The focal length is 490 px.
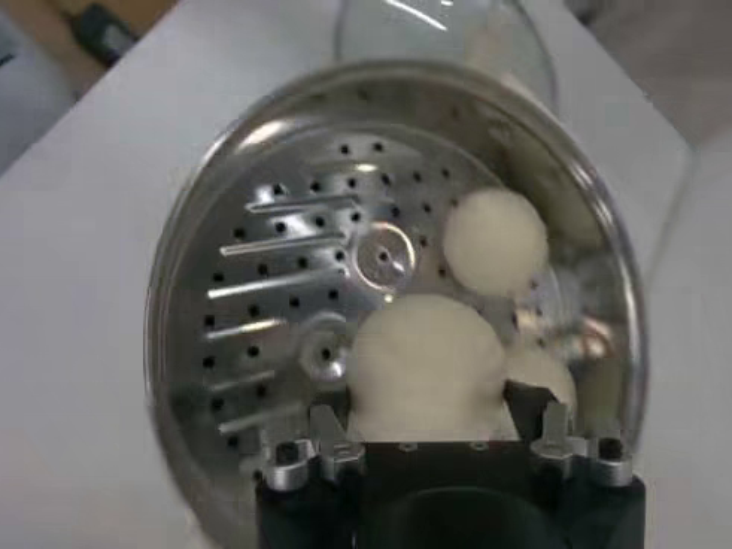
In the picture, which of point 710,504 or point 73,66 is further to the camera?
point 73,66

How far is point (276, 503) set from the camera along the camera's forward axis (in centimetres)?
14.0

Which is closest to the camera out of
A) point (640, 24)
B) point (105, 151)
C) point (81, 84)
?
point (105, 151)

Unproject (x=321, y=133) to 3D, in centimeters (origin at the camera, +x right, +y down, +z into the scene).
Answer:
(-2.8, -9.1, 32.3)

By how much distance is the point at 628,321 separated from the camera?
0.323m

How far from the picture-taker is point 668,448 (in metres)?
0.461

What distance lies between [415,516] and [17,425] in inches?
14.19

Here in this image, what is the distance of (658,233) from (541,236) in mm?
419

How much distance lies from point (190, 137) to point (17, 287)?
17.7 centimetres

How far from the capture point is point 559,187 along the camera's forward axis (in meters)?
0.329

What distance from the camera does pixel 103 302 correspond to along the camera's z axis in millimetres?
402

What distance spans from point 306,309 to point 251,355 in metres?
0.042

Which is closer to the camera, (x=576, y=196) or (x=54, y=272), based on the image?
(x=576, y=196)

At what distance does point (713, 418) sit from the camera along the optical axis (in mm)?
442

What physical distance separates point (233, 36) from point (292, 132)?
0.234 meters

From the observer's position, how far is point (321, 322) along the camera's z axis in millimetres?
306

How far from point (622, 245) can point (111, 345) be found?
0.389m

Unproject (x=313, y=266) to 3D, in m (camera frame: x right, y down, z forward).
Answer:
(-0.032, -0.005, 0.310)

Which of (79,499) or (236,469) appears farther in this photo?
(79,499)

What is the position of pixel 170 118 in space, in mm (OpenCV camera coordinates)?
(-168, -135, 443)

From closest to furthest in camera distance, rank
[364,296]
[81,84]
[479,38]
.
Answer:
[364,296] < [479,38] < [81,84]

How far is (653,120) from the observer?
66.7 cm

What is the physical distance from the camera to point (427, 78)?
10.98 inches
